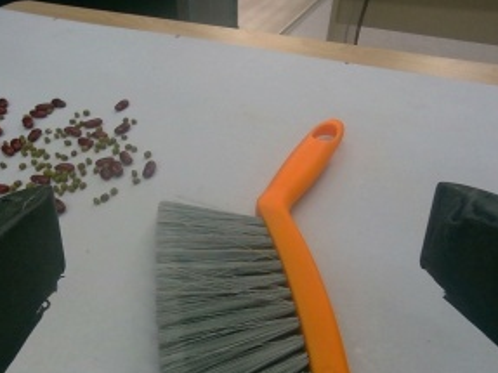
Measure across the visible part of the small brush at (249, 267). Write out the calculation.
Physical span ≈ 7.8 cm
Opposite edges: (157, 270), (315, 265)
Apparent span = √((315 - 157)² + (270 - 265)²) = 158 px
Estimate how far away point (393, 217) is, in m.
0.23
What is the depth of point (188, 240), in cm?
20.4
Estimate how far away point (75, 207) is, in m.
0.24
